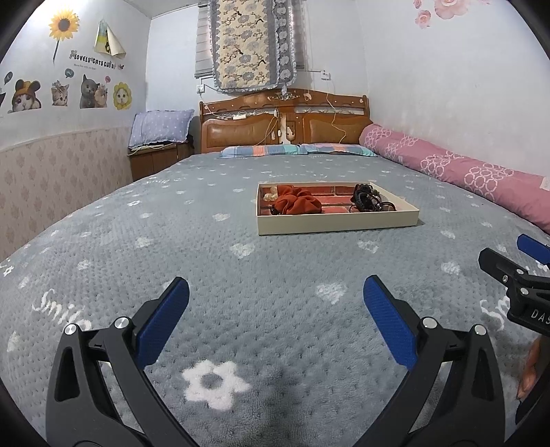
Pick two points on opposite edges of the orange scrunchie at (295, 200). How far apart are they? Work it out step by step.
Physical span ≈ 7.4 cm
Edges: (277, 199), (318, 200)
Apparent span = √((318 − 277)² + (200 − 199)²) = 41 px
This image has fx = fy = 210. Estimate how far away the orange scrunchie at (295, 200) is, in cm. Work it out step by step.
Depth = focal length × physical span ÷ apparent span = 210 × 7.4 ÷ 41 = 37.9 cm
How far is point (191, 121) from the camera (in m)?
1.99
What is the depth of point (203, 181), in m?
0.83
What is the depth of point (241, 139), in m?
1.93
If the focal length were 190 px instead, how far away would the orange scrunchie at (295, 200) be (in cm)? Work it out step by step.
Depth = focal length × physical span ÷ apparent span = 190 × 7.4 ÷ 41 = 34.3 cm
